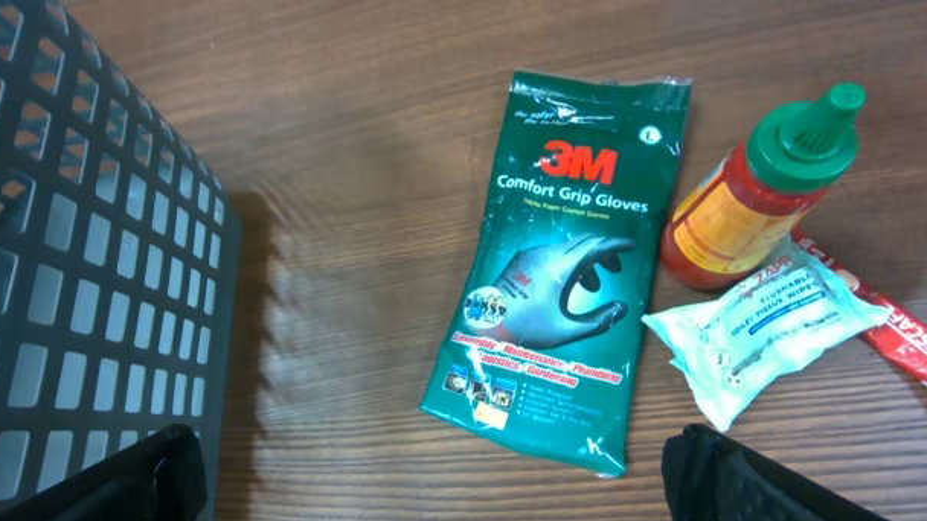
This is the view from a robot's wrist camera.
To crop the white packet at (743, 337) out of the photo while keeping the green ribbed lid, which edge should you trim from: top or bottom?
Options: top | bottom
Answer:
bottom
In the picture, is moving to the bottle at (770, 180) from the centre a move towards or away from the right edge?
Options: towards | away from
Answer:
towards
